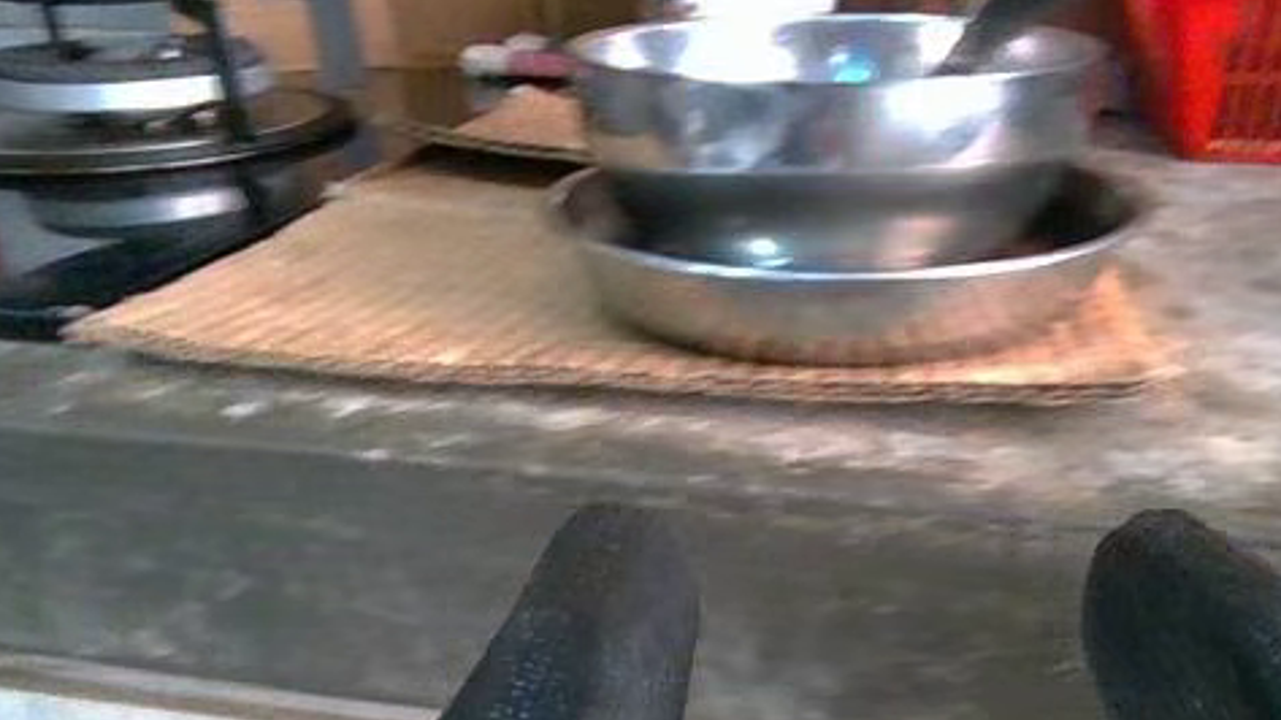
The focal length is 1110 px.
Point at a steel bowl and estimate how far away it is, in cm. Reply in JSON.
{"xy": [797, 142], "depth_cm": 25.9}
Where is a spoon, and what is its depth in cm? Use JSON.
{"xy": [1000, 6], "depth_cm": 27.5}
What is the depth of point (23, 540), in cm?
28.1
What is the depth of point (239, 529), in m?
0.266
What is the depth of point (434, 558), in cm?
26.0
